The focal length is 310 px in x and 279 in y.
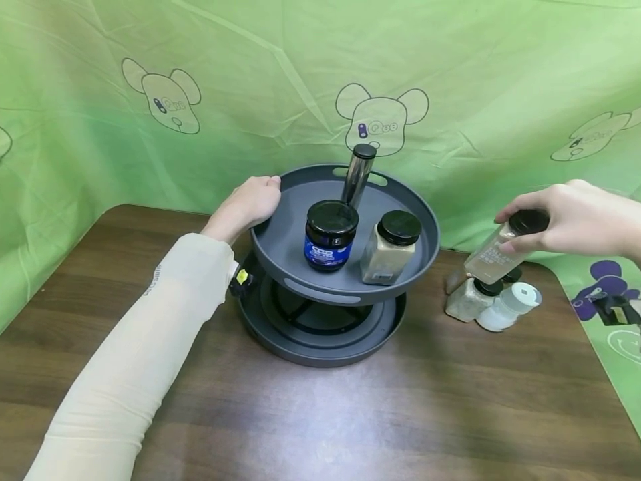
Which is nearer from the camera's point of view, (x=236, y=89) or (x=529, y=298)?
(x=236, y=89)

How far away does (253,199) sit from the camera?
36.5 centimetres

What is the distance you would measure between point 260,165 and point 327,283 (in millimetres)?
277

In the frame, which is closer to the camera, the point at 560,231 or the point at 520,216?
the point at 560,231

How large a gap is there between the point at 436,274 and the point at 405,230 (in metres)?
0.387

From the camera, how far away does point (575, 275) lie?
655 mm

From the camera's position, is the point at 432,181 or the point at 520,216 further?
the point at 432,181

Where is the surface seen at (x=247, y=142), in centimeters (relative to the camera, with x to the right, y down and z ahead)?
(-11.7, -17.6, 49.2)

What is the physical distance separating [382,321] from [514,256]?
0.272 metres

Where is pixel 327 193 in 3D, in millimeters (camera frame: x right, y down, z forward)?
(11, -81, 480)

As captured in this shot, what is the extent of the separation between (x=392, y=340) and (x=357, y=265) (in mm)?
222

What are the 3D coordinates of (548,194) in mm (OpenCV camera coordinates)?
(213, -48, 292)

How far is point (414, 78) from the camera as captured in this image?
0.381 metres

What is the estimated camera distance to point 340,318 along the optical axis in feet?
1.773

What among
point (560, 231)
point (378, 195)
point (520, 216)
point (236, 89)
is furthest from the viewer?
point (378, 195)

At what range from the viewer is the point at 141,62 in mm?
423

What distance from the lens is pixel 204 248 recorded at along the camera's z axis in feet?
0.957

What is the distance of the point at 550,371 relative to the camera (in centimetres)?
53.1

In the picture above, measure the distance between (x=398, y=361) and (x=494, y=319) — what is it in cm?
19.4

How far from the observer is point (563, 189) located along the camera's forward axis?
0.283m

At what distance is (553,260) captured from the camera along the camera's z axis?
2.237ft

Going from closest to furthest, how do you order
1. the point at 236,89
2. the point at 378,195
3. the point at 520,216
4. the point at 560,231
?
the point at 560,231, the point at 520,216, the point at 236,89, the point at 378,195

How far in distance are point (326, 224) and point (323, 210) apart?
0.019 metres
